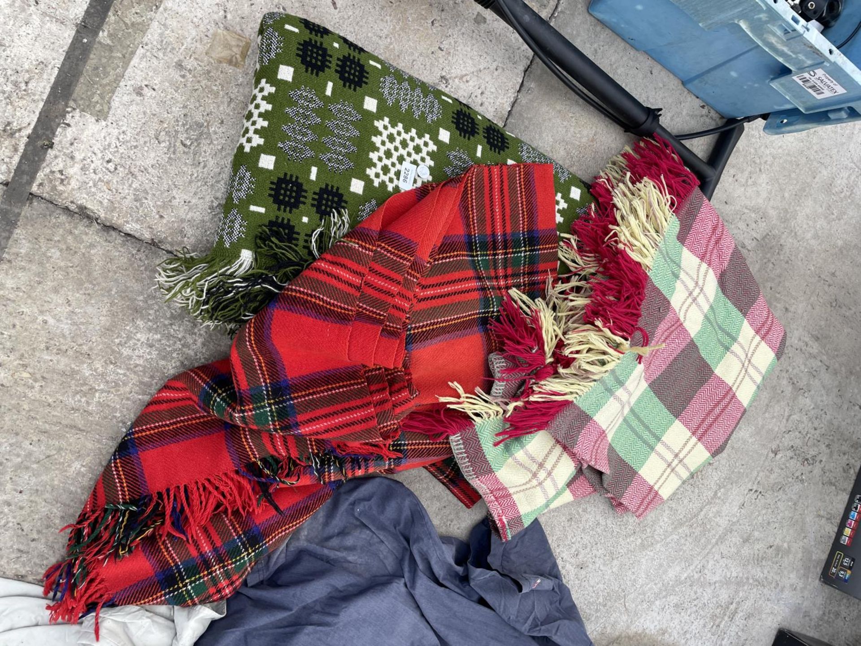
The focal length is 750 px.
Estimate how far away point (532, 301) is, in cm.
99.5
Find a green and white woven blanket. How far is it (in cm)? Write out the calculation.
Location: (330, 164)
Edge pixels: (158, 278), (450, 96)
Span in the image = √((450 − 158)² + (278 − 96)²) = 344 px
Real span ≈ 41.4 cm
Depth = focal length × real span / span in the image = 750 × 41.4 / 344 = 90.3 cm
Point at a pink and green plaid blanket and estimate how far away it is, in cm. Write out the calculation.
Location: (643, 364)
Edge pixels: (509, 537), (712, 209)
Span in the image = √((712 − 509)² + (537 − 209)²) = 386 px
Real span ≈ 54.3 cm
Depth = focal length × real span / span in the image = 750 × 54.3 / 386 = 105.5 cm
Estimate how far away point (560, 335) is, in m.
0.982
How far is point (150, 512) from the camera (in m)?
0.880
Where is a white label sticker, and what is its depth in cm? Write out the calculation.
Location: (819, 84)
Edge pixels: (794, 76), (845, 92)
Span in the image = √((845 − 794)² + (92 − 76)²) = 53 px
Real span ≈ 6.8 cm
Depth = focal length × real span / span in the image = 750 × 6.8 / 53 = 96.2 cm
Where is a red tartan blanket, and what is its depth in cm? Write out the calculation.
Location: (311, 395)
Edge pixels: (53, 616), (552, 178)
Span in the image = √((552 − 53)² + (616 − 178)²) = 664 px
Real span ≈ 79.9 cm
Depth = focal length × real span / span in the image = 750 × 79.9 / 664 = 90.2 cm
